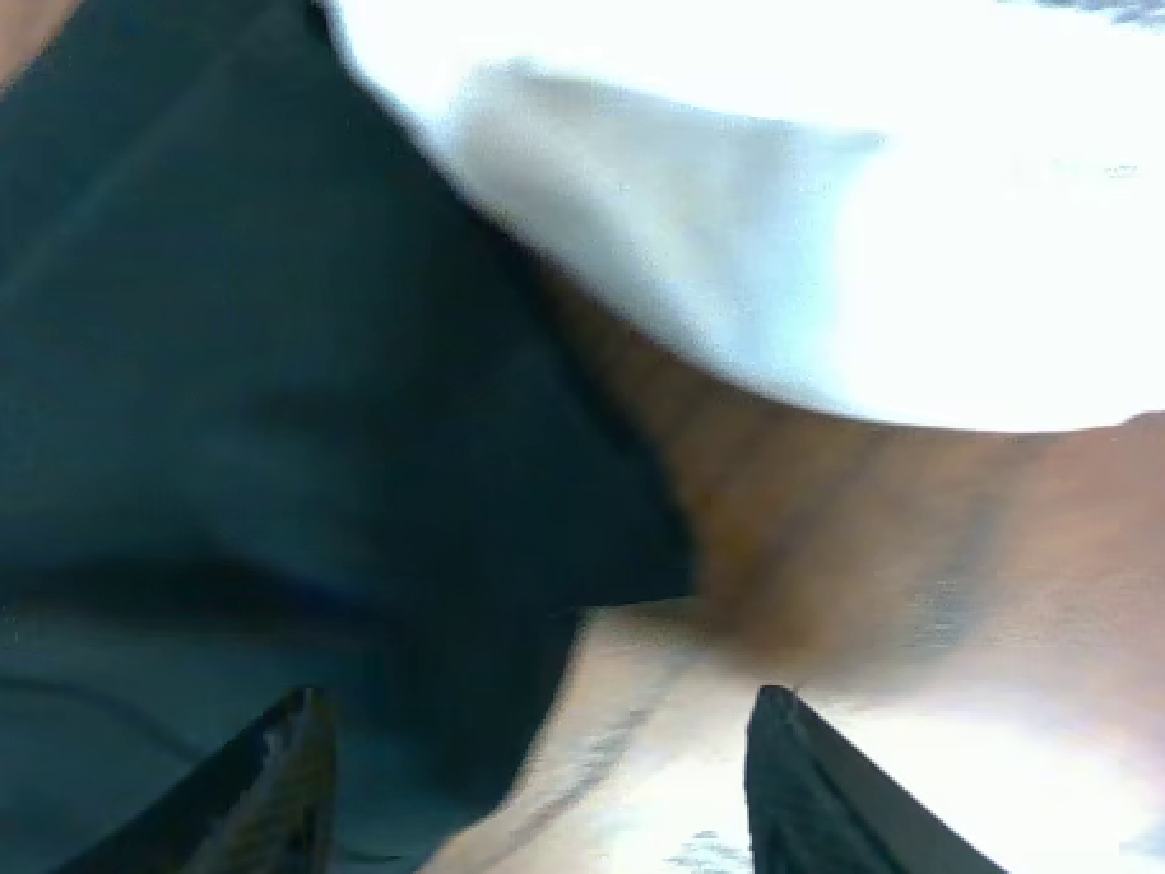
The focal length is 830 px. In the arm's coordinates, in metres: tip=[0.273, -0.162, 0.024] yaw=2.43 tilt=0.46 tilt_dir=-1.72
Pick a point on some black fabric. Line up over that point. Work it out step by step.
Black fabric: pixel (187, 457)
Spot straight below the gripper: (601, 661)
Error right in the image: about -0.074 m
Error up in the image: about 0.031 m
Image right, in the arm's axes = (cos(yaw), sin(yaw)) = (cos(2.43), sin(2.43)) = (-0.757, 0.653)
Image up, in the arm's axes = (-sin(yaw), cos(yaw)) = (-0.653, -0.757)
Move = error right * image right + error up * image up = -0.074 * (-0.757, 0.653) + 0.031 * (-0.653, -0.757) = (0.036, -0.072) m
Goal = tip + move = (0.273, -0.162) + (0.036, -0.072) = (0.309, -0.234) m
Distance to move = sqrt(0.036^2 + (-0.072)^2) = 0.080 m
Lined up before the move (within 0.02 m)? 0.080 >= 0.02, so no
